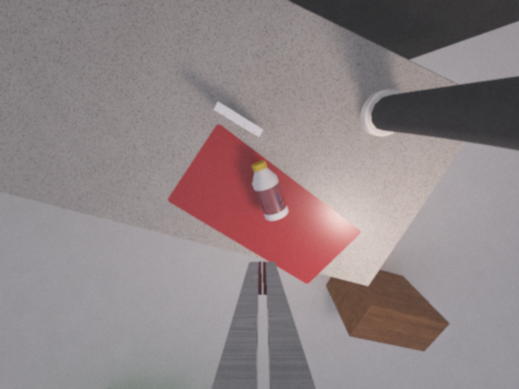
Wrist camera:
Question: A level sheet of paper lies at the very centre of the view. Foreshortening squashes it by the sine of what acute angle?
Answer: 69 degrees

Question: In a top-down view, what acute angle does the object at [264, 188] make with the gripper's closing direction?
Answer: 71 degrees

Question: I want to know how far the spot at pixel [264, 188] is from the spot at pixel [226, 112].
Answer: 6.3 inches

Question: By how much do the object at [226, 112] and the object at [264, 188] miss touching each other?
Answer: 2.1 inches

